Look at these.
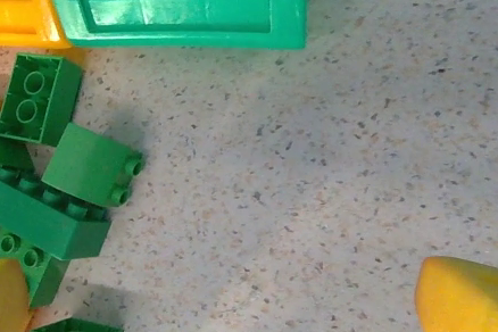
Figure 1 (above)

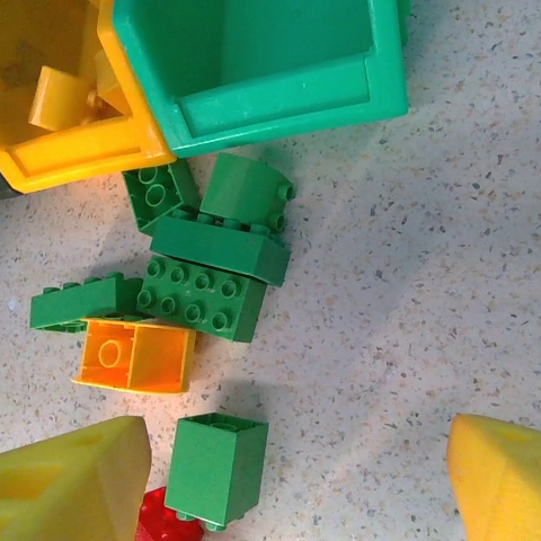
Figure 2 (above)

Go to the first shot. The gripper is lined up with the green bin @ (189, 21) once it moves 13mm to the left and 21mm up.
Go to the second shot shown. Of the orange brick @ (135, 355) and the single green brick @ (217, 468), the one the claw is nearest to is the single green brick.
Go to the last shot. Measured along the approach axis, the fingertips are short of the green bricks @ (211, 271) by 131mm.
